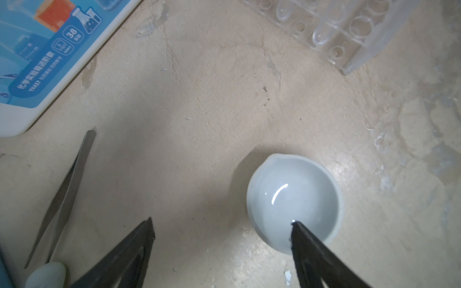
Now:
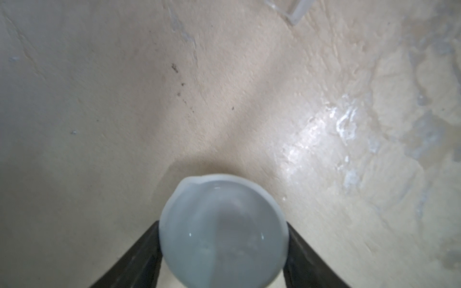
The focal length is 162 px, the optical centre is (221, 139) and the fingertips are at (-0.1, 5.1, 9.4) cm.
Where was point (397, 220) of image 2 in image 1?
[426, 224]
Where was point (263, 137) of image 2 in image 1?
[320, 141]
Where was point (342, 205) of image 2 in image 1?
[380, 203]
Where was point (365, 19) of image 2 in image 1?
[392, 78]
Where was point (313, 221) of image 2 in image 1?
[356, 213]
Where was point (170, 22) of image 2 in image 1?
[267, 63]
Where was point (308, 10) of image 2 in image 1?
[356, 68]
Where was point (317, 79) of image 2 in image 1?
[360, 109]
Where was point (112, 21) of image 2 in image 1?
[231, 57]
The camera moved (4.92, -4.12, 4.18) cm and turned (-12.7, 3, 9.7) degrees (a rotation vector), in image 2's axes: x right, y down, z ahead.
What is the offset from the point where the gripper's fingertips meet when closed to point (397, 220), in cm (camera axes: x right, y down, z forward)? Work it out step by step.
Same point in image 1: (426, 224)
Lens distortion: small
Corrected for the turn = (426, 224) rotated by (12.7, -3, -9.7) degrees = (401, 149)
Parallax in y = 149 − 220 = -71 px
Pixels from centre = 149 − 139 = 10 px
Depth = (focal length × move down − pixels from centre × move ahead) / parallax = (162 × (-4.12) − 10 × 4.18) / (-71) = (-667.44 − 41.8) / (-71) = -709.24 / (-71) = 10.0 cm
Right of the camera ≈ 10.9 cm
Down from the camera ≈ 4.7 cm
Offset = (right, down, depth) − fingertips = (10.9, 4.7, 10.0) − (-0.1, 5.1, 9.4) = (11.0, -0.4, 0.6) cm
If I closed now, would that point be between the fingertips? no
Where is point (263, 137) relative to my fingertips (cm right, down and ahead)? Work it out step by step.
Same point in image 1: (320, 141)
Lens distortion: small
Corrected for the turn = (320, 141) rotated by (12.7, -3, -9.7) degrees = (308, 89)
Parallax in y = 89 − 137 = -48 px
Pixels from centre = 89 − 139 = -50 px
Depth = (focal length × move down − pixels from centre × move ahead) / parallax = (162 × (-4.12) − (-50) × 4.18) / (-48) = (-667.44 − (-209)) / (-48) = -458.44 / (-48) = 9.6 cm
Right of the camera = (x − centre x) × depth / focal length = (263 − 221) × 9.6 / 162 = 2.5 cm
Down from the camera = (y − centre y) × depth / focal length = (137 − 139) × 9.6 / 162 = -0.1 cm
Offset = (right, down, depth) − fingertips = (2.5, -0.1, 9.6) − (-0.1, 5.1, 9.4) = (2.6, -5.2, 0.2) cm
If I closed now, would that point be between the fingertips? no
